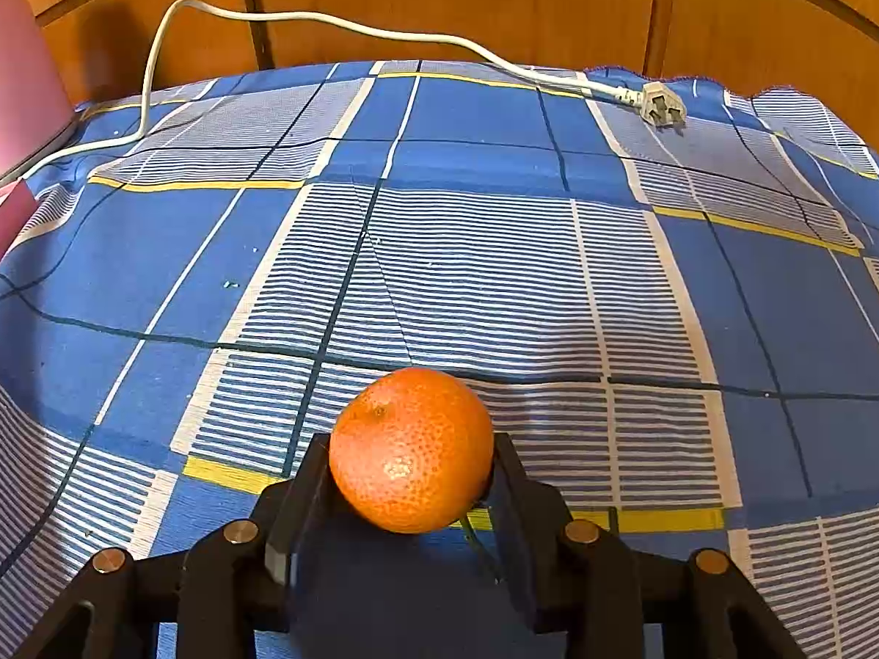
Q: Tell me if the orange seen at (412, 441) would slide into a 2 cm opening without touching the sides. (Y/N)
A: N
